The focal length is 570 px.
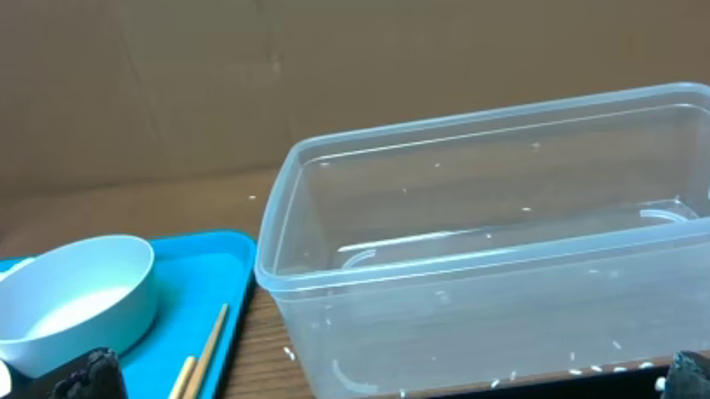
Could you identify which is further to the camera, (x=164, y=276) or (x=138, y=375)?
(x=164, y=276)

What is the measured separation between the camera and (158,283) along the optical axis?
0.477 metres

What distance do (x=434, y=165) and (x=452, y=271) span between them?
17.5cm

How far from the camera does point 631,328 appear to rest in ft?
0.990

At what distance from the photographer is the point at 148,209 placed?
0.620m

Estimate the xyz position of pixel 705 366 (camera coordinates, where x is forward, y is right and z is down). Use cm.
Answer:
(8.2, 5.3, 2.5)

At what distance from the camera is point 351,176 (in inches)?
17.22

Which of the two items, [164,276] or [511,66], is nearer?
[164,276]

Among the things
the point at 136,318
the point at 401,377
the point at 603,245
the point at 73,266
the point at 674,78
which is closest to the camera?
the point at 603,245

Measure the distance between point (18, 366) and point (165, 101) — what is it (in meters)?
0.334

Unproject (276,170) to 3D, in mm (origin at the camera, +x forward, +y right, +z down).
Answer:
(649, -87, -33)

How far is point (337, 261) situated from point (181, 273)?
134 mm

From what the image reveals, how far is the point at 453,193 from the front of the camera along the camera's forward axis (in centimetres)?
44.5

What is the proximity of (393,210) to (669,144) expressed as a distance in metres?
0.219

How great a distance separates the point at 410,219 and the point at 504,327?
17.0cm

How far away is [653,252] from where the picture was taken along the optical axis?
265 millimetres

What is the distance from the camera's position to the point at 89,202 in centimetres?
66.9

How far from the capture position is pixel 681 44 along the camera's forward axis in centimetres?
54.5

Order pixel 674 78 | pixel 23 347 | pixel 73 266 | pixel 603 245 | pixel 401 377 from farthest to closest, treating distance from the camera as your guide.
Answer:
pixel 674 78 > pixel 73 266 > pixel 23 347 > pixel 401 377 > pixel 603 245

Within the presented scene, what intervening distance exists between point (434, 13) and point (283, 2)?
0.501 feet

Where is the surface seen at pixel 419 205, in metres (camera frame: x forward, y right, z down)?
(0.451, 0.052, 0.005)

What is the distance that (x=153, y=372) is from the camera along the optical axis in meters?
0.384

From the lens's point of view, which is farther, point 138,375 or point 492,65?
point 492,65
